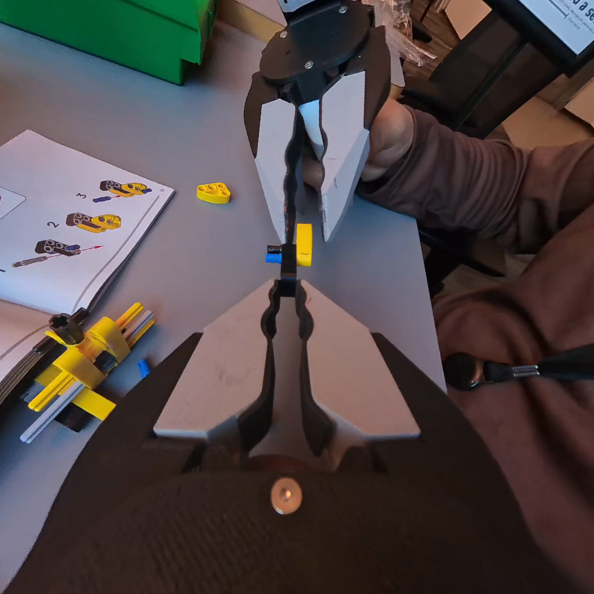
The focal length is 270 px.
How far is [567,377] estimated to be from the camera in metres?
0.186

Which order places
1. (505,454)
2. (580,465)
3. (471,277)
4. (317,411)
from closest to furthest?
(317,411), (580,465), (505,454), (471,277)

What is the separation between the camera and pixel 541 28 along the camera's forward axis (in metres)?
0.499

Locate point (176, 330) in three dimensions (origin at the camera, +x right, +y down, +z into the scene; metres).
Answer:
(-0.072, 0.021, 0.159)

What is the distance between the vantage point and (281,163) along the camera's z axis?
166 millimetres

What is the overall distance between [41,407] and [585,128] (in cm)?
656.5

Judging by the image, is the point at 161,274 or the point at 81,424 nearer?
the point at 81,424

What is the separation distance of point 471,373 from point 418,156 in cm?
20.3

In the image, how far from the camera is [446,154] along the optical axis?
0.926 feet

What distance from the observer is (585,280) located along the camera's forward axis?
20.9cm

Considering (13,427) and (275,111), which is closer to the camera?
(13,427)

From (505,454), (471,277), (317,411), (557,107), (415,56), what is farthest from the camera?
(557,107)

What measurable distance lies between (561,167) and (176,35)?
40.8 cm

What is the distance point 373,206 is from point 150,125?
0.224 meters

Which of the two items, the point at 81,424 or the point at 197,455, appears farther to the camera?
the point at 81,424

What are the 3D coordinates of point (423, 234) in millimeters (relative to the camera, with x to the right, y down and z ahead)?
(176, -86, 389)

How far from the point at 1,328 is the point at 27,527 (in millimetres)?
81

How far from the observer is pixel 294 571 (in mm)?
40

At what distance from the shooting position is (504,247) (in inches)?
15.47

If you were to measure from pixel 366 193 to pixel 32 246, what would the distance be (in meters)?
0.271

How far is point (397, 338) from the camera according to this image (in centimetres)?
21.8

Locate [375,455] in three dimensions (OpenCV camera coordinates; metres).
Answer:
(0.017, 0.036, 0.060)

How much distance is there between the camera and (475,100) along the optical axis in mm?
605
